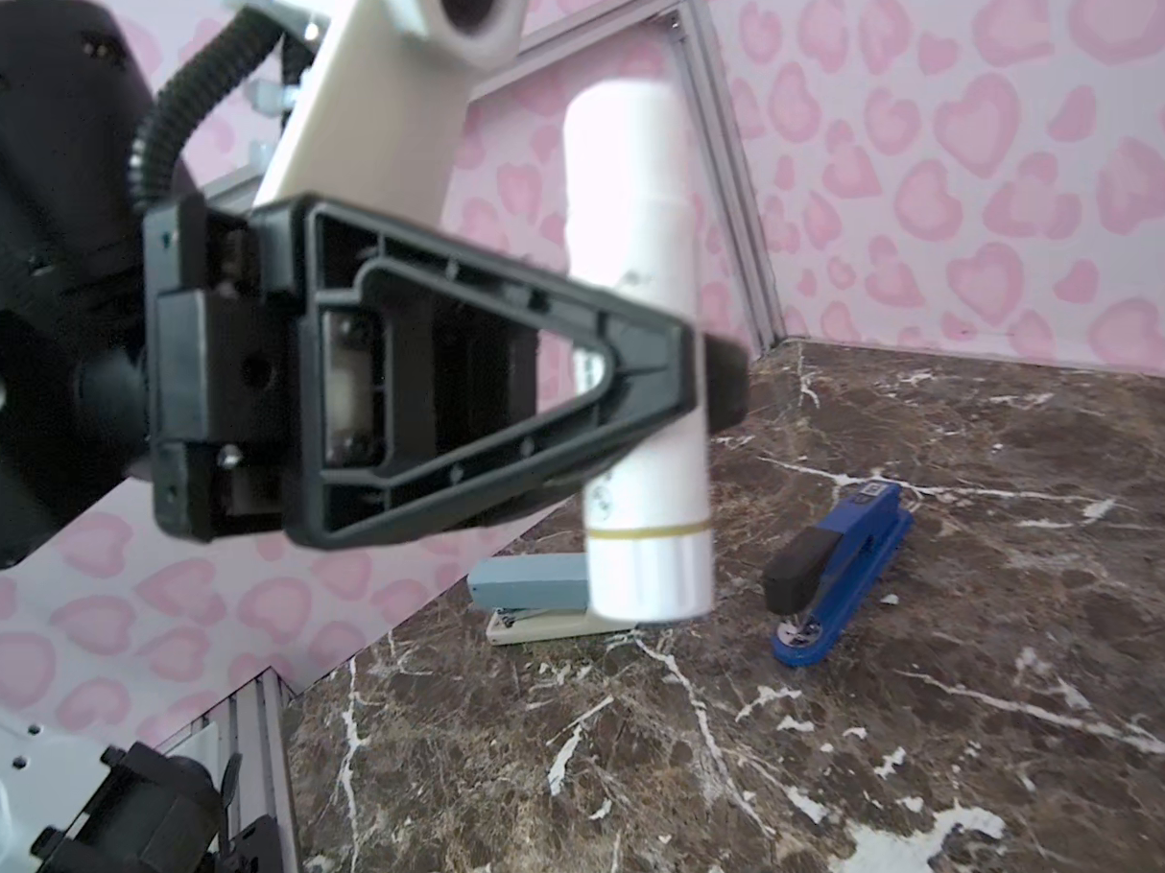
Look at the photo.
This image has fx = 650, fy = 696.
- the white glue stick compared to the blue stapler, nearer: the white glue stick
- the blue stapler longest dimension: 0.140 m
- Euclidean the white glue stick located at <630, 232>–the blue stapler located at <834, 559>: 0.353 m
